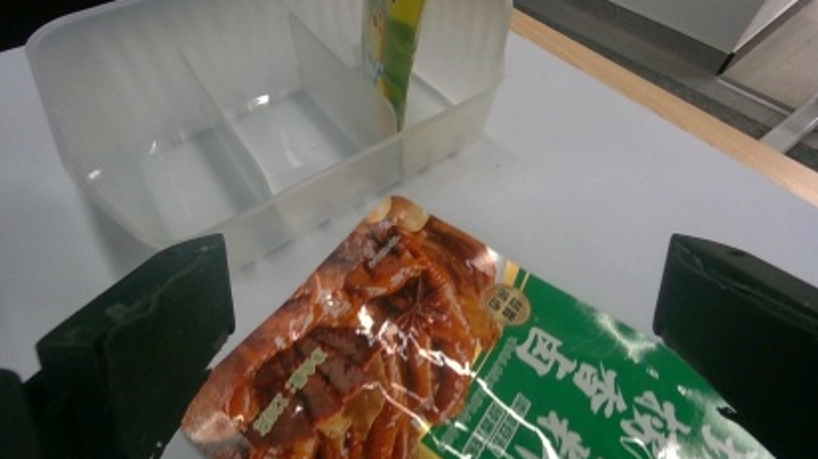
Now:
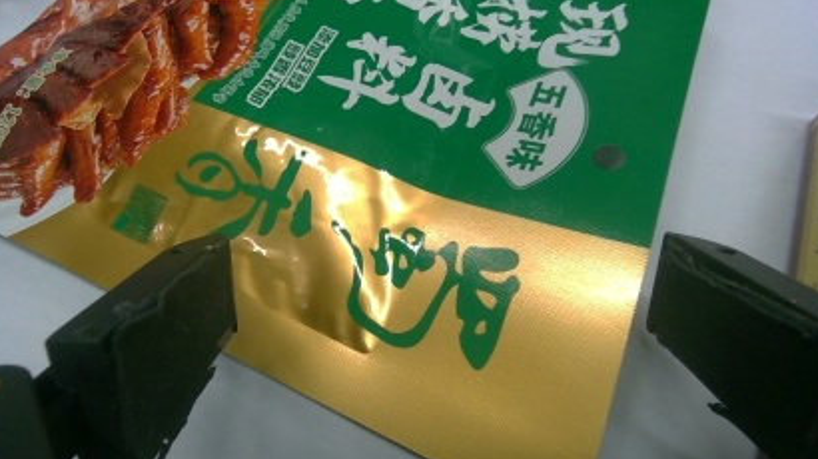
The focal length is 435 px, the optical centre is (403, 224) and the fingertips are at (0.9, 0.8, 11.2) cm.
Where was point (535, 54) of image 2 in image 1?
out of view
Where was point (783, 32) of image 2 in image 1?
out of view
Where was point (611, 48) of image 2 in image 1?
out of view
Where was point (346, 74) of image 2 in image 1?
[537, 451]
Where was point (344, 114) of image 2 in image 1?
out of view
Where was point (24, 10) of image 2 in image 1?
[277, 276]
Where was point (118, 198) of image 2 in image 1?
out of view
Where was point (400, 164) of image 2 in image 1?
out of view
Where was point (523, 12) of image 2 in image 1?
[671, 422]
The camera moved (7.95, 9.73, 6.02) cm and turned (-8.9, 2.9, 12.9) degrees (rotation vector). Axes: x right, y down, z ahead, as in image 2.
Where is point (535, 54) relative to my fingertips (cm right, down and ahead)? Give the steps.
In image 1: out of view, so can't triangulate
Depth by eye ~ 13.0 cm
Right of the camera = (x - centre x) * depth / focal length = (535 - 403) * 13.0 / 435 = 3.9 cm
Down from the camera = (y - centre y) * depth / focal length = (54 - 224) * 13.0 / 435 = -5.1 cm
Offset = (right, down, depth) - fingertips = (3.9, -5.1, 13.0) - (0.9, 0.8, 11.2) = (3.0, -5.9, 1.8) cm
Would closing now pinch that exact spot? no
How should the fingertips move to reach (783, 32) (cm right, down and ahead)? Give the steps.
In image 1: out of view, so can't triangulate
Depth by eye ~ 13.9 cm
Right of the camera ~ 12.3 cm
Down from the camera ~ -6.2 cm
Offset = (right, down, depth) - fingertips = (12.3, -6.2, 13.9) - (0.9, 0.8, 11.2) = (11.4, -7.0, 2.7) cm
Would closing now pinch that exact spot? no
